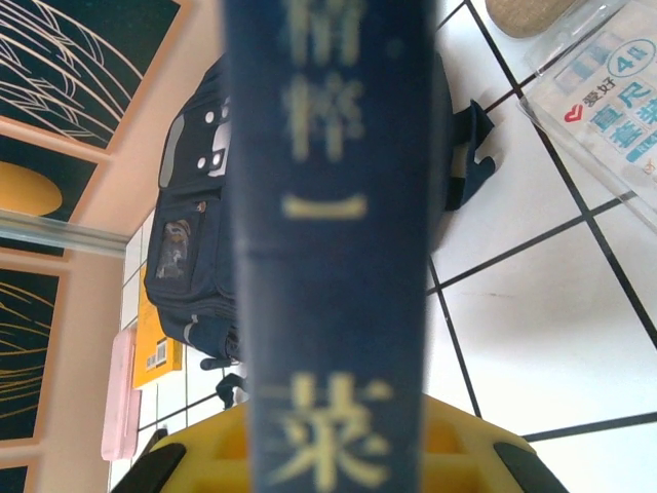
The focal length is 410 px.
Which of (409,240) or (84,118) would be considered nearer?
(409,240)

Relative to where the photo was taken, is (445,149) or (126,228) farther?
(126,228)

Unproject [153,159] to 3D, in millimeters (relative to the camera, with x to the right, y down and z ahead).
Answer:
(-316, -165, 729)

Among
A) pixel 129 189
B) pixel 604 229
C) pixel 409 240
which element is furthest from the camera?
pixel 129 189

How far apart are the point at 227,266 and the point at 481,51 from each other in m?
0.280

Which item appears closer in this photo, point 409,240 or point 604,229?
point 409,240

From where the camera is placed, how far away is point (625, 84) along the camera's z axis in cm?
21.1

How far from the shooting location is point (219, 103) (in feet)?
1.622

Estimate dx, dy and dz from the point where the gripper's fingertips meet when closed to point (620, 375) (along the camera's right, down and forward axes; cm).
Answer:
(13.9, 2.6, 10.0)

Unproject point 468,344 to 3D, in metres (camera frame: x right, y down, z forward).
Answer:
(0.088, 0.059, 0.254)

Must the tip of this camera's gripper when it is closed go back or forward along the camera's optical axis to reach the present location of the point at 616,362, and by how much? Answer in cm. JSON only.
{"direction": "forward", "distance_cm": 10.3}

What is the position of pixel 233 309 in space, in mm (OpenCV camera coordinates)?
(-91, 56, 389)

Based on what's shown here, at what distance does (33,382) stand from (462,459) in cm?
87.6

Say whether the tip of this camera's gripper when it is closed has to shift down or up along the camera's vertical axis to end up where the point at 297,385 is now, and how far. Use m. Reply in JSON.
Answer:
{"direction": "up", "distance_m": 0.017}

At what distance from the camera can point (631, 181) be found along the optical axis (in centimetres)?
20.3

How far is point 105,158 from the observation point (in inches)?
28.07

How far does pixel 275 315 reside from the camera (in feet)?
0.161

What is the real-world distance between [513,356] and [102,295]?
84.8cm

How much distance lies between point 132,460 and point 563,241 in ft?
2.206

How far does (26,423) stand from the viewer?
2.234 ft

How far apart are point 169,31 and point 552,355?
57.8 cm

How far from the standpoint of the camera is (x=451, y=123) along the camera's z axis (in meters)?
0.275

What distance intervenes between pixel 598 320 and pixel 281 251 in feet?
0.706

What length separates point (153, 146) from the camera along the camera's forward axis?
2.307 feet

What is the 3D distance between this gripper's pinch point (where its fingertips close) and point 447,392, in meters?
0.190

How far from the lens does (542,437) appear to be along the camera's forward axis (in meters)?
0.213

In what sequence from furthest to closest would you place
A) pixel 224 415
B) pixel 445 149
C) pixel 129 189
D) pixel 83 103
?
pixel 129 189, pixel 83 103, pixel 445 149, pixel 224 415
